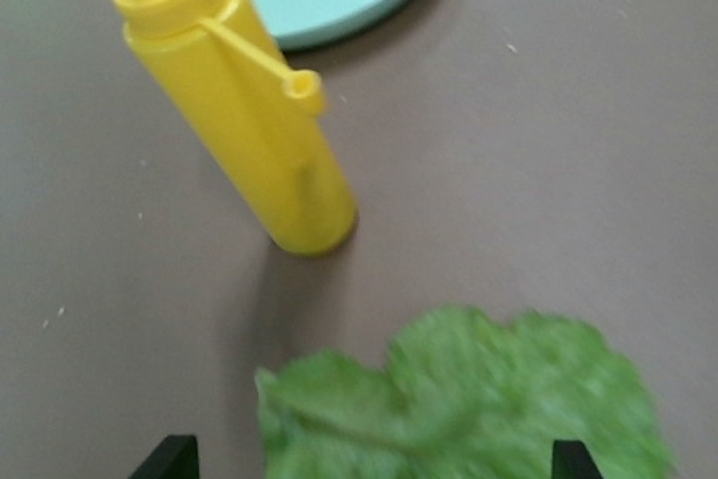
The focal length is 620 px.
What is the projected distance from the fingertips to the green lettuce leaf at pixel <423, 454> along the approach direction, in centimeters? Roughly 6.2 cm
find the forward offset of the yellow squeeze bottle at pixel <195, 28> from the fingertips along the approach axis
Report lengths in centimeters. Roughly 6.0 cm
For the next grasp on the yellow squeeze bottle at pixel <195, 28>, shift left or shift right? Left
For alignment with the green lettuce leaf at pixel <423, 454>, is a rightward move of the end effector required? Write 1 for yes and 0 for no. 1
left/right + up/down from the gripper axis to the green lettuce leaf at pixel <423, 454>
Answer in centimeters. Right 1.2 cm and down 3.1 cm
